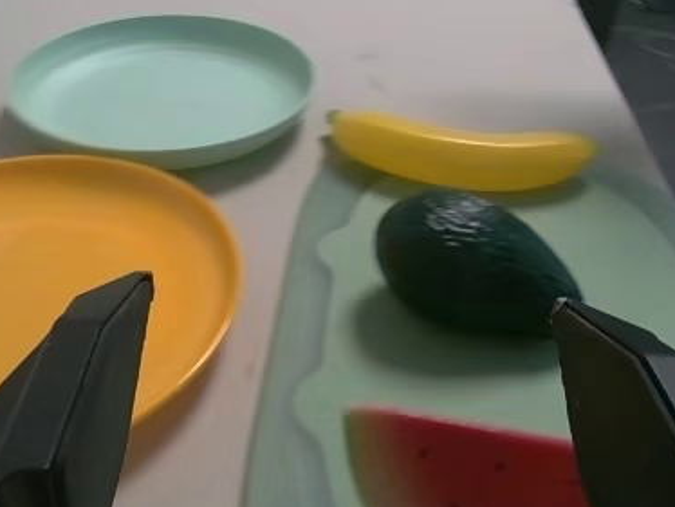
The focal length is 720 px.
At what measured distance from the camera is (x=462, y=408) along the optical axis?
278mm

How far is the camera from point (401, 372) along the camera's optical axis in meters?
0.291

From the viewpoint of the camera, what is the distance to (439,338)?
0.308m

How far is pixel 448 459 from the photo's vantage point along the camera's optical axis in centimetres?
19.2

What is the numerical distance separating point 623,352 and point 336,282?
23.6 cm

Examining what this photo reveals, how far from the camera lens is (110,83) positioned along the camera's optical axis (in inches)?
18.53

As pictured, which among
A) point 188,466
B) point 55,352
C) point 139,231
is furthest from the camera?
point 139,231

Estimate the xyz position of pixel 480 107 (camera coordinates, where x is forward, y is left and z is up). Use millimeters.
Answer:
(484, -95, 97)

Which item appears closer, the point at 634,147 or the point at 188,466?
the point at 188,466

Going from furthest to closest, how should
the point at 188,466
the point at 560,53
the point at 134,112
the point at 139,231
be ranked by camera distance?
the point at 560,53
the point at 134,112
the point at 139,231
the point at 188,466

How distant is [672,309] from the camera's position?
0.335 meters

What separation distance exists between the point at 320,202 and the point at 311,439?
0.508 feet

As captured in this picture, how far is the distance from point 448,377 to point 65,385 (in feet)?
0.723

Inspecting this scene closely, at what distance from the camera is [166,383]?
10.66 inches

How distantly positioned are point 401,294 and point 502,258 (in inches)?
1.80

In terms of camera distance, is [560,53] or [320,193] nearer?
[320,193]

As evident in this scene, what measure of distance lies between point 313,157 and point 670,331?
21.1 cm

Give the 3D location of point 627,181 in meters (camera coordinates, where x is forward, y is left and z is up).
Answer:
(0.423, -0.166, 0.041)

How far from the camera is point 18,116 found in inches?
15.87

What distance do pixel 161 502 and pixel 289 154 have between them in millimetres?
234

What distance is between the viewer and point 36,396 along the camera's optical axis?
85 millimetres

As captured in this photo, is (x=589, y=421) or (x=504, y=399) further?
(x=504, y=399)

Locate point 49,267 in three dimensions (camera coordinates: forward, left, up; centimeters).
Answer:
(32.6, 13.5, -0.7)
